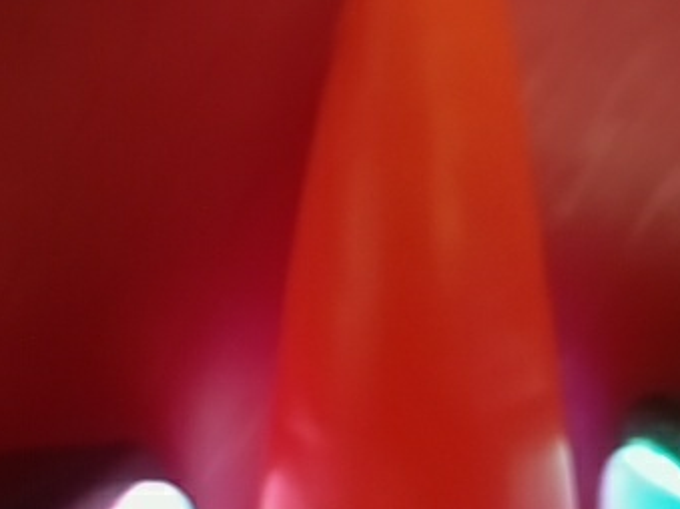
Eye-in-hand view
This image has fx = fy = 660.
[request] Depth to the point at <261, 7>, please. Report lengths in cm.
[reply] Around 7.1 cm.
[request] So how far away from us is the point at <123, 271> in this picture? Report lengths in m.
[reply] Estimated at 0.078 m.
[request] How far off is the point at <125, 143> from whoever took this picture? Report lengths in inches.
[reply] 3.0 in from the camera.
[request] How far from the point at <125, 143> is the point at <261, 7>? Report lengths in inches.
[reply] About 0.8 in.
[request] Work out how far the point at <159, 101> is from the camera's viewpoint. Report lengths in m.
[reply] Depth: 0.074 m.
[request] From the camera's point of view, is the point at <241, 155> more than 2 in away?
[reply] Yes
